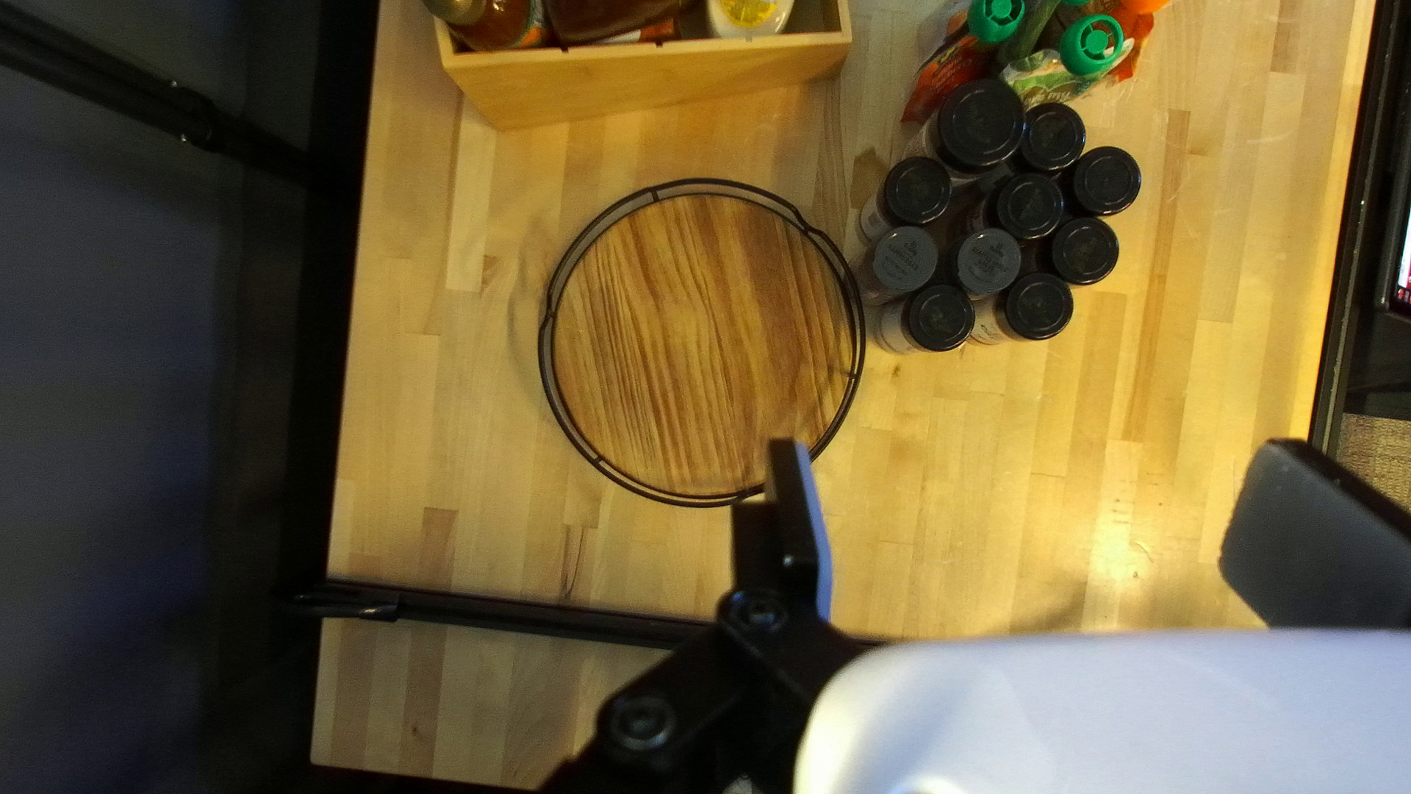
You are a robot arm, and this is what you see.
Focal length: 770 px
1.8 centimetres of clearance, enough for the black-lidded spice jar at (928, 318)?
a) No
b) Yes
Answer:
a
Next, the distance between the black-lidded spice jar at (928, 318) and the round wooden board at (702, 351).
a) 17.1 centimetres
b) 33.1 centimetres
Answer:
a
